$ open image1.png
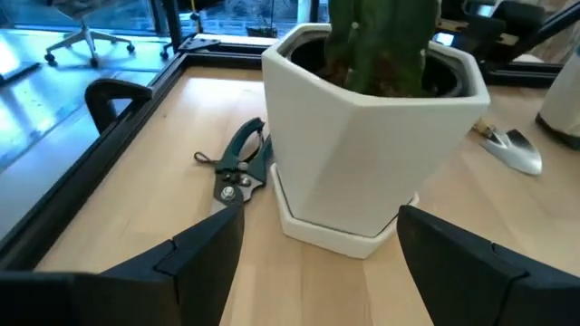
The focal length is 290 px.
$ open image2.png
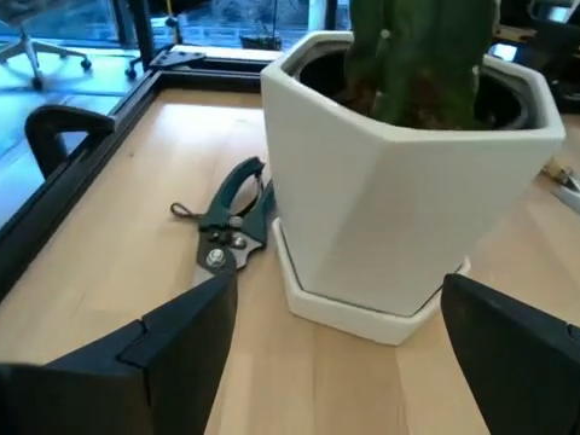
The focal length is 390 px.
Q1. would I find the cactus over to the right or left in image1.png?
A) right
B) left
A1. A)

